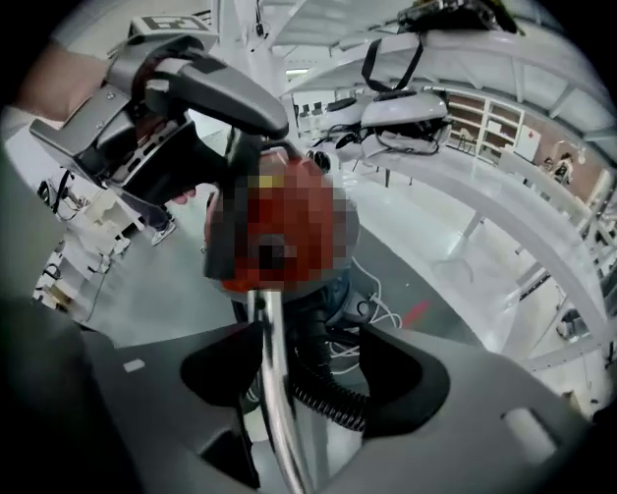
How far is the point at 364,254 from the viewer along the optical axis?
58.9cm

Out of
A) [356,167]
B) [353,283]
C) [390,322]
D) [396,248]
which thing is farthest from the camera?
[356,167]

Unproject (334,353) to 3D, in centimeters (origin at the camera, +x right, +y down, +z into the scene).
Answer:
(7.2, 29.9, 36.1)

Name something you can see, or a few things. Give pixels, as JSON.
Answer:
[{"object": "shiny wand", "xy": [272, 387]}, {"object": "ribbed hose", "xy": [326, 399]}]

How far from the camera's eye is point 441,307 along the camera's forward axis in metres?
0.389

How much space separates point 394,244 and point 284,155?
72.3 cm

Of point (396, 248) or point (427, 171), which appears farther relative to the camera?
point (396, 248)

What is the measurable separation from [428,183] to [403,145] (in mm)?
185

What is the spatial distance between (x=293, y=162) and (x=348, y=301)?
0.348m

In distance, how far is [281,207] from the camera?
0.514 feet

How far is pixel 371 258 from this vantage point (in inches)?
22.53

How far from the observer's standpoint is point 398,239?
75.1 cm

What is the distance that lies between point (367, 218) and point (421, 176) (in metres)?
0.555

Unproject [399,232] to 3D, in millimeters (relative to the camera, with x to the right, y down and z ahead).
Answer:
(536, -88, 792)

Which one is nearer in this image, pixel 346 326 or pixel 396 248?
pixel 346 326

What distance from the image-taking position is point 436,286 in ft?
1.711

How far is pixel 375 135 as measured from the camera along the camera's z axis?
43.0cm

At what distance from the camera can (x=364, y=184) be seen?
1.312m
